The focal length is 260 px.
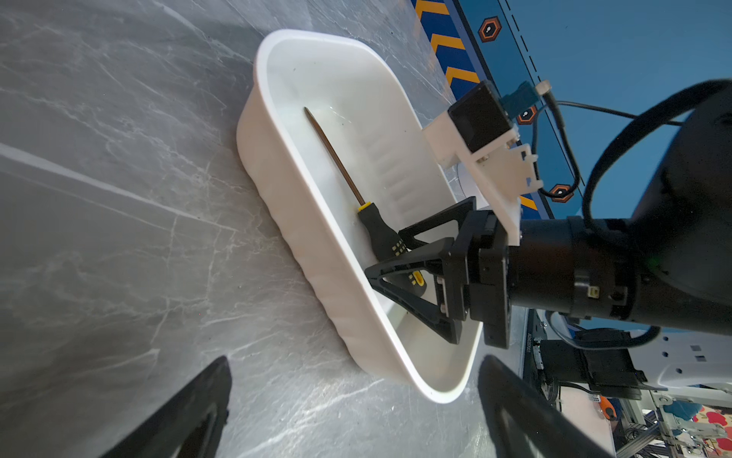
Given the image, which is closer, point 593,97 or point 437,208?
point 437,208

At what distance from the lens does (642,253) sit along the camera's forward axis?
12.8 centimetres

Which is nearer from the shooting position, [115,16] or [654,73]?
[115,16]

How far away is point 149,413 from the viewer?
0.378 ft

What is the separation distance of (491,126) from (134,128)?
200 millimetres

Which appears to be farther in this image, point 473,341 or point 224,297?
point 473,341

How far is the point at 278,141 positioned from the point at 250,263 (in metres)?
0.077

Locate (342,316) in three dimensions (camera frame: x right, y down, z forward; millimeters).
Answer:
(-12, 57, 173)

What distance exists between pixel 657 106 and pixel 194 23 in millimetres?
281

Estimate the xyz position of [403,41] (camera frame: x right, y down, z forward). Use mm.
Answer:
(82, -318, 476)

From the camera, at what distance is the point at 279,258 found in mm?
180

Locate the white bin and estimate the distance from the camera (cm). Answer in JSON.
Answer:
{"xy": [277, 167], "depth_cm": 14.7}

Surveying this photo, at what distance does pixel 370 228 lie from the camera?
0.237 m

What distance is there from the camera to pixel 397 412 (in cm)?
21.6

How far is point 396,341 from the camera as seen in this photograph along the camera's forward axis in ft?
0.467

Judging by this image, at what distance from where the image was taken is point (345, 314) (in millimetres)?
167

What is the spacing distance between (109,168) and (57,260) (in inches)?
1.79

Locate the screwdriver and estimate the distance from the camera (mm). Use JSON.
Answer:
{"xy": [334, 159], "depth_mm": 242}

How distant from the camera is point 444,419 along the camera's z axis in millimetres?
256
